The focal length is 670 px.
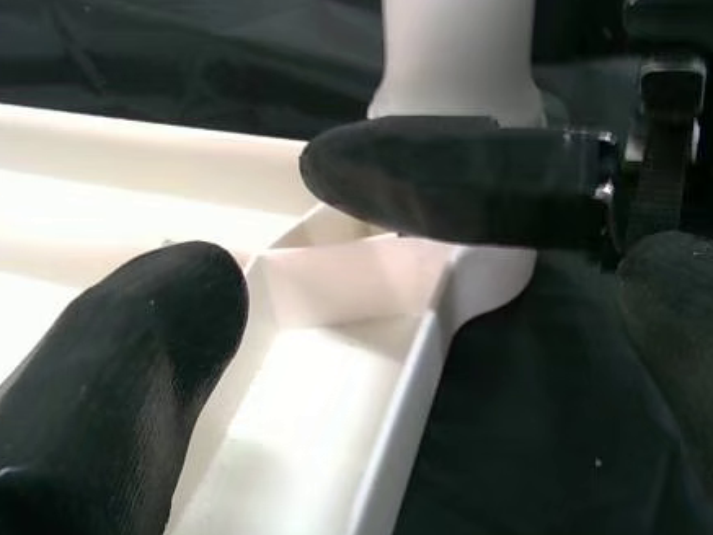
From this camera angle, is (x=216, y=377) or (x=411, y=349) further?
(x=411, y=349)

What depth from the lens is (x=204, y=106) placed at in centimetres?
28.5

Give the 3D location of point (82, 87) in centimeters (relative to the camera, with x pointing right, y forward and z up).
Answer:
(-12.2, 29.3, 8.1)

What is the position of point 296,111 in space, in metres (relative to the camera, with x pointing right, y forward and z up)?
(-0.025, 0.280, 0.067)

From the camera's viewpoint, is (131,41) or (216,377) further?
(131,41)

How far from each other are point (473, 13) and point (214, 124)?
0.147 meters

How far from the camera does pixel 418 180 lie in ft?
0.431

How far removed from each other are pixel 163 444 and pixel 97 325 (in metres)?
0.015

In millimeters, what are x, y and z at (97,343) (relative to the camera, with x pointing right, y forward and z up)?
(-26, 68, -8)

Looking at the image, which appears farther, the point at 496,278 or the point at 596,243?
the point at 496,278

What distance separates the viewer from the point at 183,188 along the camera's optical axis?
0.723 feet

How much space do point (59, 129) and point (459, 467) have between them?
0.564ft

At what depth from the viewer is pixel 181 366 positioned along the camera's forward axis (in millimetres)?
79

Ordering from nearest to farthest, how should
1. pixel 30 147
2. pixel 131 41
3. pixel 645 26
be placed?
pixel 645 26 → pixel 30 147 → pixel 131 41

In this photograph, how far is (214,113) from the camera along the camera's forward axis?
28.2 cm

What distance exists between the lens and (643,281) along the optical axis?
89 millimetres

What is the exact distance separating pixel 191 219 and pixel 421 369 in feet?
0.343

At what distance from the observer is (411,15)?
16.7 cm

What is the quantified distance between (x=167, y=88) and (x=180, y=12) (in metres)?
0.070

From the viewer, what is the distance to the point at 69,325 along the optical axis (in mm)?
71

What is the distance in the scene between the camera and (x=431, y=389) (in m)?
0.158

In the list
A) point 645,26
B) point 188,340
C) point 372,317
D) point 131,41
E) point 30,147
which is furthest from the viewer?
point 131,41

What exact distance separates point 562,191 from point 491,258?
0.057 meters
